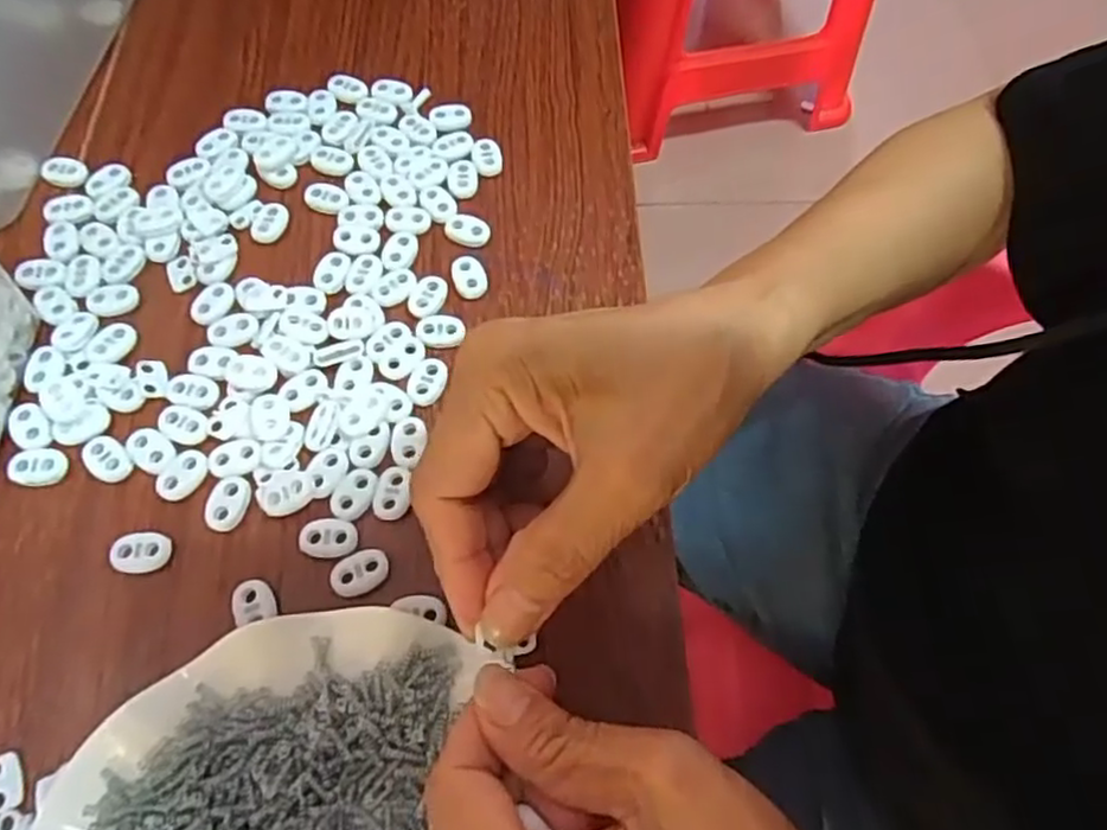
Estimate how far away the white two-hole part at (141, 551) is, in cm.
30.9
